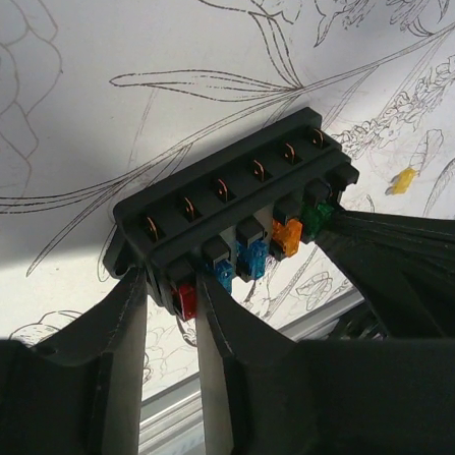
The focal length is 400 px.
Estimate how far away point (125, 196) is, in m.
0.142
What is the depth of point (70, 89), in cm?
10.6
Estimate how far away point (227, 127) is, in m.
0.148
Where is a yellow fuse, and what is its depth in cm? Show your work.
Pixel: (404, 178)
Endpoints: (396, 193), (411, 168)
Apparent span = √((411 − 396)² + (193 − 168)²) = 29 px
True span ≈ 1.9 cm
Depth = focal length × true span / apparent span = 400 × 1.9 / 29 = 26.2 cm
